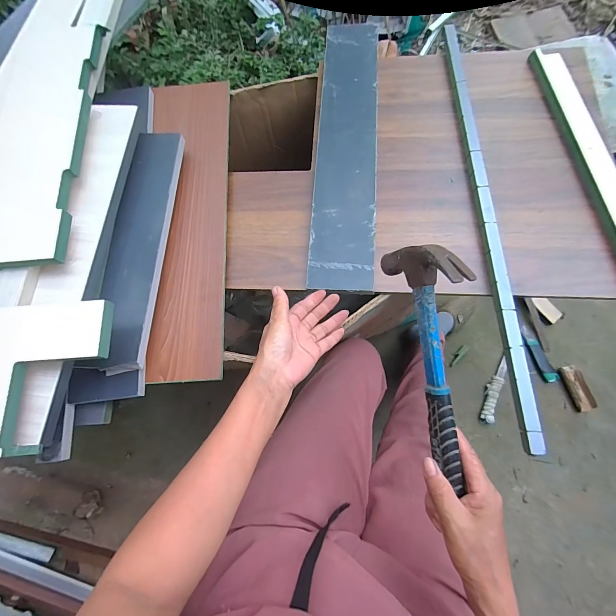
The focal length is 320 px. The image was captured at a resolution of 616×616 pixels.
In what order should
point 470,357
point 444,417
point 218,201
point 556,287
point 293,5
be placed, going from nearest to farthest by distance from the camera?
1. point 444,417
2. point 556,287
3. point 218,201
4. point 470,357
5. point 293,5

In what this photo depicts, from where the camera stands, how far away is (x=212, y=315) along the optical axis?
18.08 inches

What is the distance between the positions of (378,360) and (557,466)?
731mm

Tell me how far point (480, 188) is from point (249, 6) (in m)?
1.356

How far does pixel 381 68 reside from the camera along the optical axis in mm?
580

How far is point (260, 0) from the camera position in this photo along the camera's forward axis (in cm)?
124.5

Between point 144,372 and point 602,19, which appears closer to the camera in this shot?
point 144,372

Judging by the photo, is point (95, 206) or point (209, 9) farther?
point (209, 9)

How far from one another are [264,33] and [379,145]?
1.155m

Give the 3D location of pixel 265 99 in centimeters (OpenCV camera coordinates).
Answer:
(-8.4, -41.2, 63.9)

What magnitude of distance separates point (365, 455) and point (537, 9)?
7.367 feet

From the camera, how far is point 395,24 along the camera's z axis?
1516 mm

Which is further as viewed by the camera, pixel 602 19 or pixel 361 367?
pixel 602 19

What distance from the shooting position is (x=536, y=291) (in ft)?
1.429

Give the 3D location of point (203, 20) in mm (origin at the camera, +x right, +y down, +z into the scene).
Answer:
(-412, -1131, 1270)

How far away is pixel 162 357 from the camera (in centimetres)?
44.8

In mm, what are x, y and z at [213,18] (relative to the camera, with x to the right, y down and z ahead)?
(-372, -1135, 1267)

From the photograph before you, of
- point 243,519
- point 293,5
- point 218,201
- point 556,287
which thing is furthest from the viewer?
point 293,5

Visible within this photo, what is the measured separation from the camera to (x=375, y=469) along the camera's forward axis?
542 millimetres

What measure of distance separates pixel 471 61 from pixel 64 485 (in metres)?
1.347

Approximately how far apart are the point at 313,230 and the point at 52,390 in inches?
15.05

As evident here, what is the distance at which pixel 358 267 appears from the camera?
1.489ft

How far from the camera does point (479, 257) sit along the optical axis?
45.6cm
